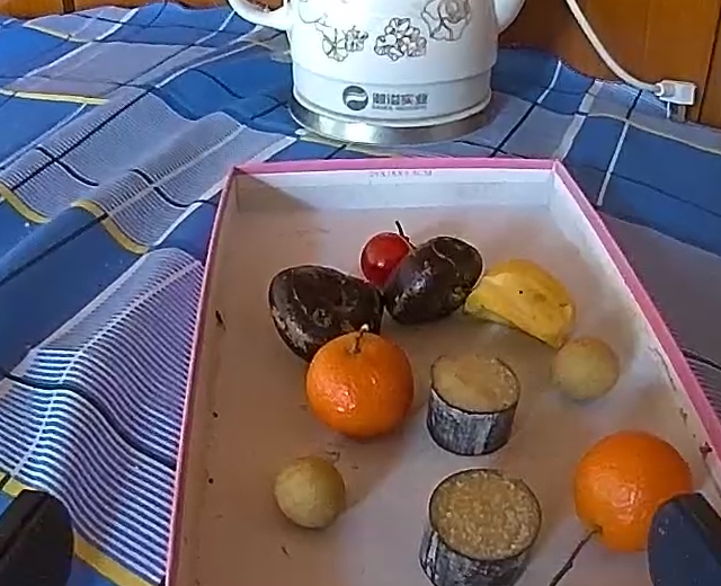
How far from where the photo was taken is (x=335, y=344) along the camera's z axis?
0.814ft

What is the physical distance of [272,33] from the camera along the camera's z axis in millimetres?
645

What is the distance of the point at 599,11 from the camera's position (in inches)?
21.16

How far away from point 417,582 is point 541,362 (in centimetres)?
11.8

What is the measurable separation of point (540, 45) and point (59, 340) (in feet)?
1.581

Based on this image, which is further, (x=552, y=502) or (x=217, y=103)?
(x=217, y=103)

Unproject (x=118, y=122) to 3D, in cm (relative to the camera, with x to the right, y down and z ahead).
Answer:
(-17.1, -12.1, 46.0)

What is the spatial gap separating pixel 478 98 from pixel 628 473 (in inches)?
13.27

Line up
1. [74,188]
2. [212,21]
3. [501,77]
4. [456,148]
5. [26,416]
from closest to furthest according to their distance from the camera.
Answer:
1. [26,416]
2. [74,188]
3. [456,148]
4. [501,77]
5. [212,21]

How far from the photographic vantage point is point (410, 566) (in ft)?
0.697

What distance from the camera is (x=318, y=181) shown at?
377 millimetres

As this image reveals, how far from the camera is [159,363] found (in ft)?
0.922

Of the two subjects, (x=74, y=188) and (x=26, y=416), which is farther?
(x=74, y=188)

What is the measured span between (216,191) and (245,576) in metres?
0.250

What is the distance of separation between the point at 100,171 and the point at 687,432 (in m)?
0.372

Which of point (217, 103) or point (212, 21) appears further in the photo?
point (212, 21)

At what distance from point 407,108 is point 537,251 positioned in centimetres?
15.1

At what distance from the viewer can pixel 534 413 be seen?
266 mm

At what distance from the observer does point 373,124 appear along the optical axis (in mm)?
456

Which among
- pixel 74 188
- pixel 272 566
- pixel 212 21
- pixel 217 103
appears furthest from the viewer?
pixel 212 21

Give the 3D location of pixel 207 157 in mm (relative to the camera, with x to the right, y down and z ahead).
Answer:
(-100, -89, 442)

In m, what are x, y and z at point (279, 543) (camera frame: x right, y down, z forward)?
(-0.027, 0.083, 0.219)

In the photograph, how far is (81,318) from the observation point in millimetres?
311
